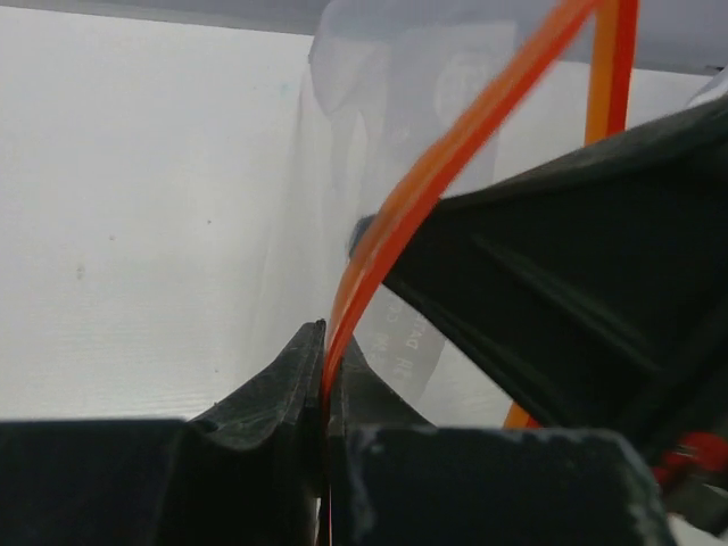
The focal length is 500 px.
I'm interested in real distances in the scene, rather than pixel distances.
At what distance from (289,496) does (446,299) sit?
70 millimetres

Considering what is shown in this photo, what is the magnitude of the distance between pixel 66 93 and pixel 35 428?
481 millimetres

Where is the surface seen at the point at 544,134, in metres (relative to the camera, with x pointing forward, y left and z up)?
(0.568, -0.205, 0.157)

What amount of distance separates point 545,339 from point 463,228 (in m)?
0.03

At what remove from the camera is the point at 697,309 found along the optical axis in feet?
0.31

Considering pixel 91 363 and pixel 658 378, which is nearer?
pixel 658 378

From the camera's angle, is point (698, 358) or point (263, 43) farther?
point (263, 43)

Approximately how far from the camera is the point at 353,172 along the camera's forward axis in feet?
1.55

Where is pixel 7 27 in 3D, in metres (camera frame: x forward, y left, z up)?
(0.428, 0.319, 0.219)

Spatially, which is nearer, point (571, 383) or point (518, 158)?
point (571, 383)

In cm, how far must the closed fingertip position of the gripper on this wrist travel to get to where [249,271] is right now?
26.6

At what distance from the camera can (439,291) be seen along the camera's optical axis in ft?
0.42

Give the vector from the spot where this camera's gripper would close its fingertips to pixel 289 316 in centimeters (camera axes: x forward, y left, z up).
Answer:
(24.6, 5.0, -1.7)

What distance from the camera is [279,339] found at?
1.262 feet

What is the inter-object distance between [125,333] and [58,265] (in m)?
0.07

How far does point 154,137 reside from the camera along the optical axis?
1.397 feet

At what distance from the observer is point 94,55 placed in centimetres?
44.3

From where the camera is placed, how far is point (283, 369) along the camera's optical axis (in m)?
0.10

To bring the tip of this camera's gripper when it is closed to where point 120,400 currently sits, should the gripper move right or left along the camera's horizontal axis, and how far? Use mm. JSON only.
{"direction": "left", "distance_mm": 160}

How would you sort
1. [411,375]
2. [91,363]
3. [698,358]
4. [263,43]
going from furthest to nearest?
1. [263,43]
2. [411,375]
3. [91,363]
4. [698,358]

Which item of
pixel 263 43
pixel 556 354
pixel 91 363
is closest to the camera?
pixel 556 354

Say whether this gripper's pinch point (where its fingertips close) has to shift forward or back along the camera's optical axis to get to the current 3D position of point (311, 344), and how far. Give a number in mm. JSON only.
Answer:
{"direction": "back", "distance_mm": 23}

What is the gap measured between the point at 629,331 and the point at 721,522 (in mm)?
36

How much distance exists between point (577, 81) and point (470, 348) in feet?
2.01

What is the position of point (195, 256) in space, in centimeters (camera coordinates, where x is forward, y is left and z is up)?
(39.2, 13.6, 1.3)

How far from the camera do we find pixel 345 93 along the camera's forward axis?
508mm

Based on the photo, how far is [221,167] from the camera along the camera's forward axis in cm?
43.3
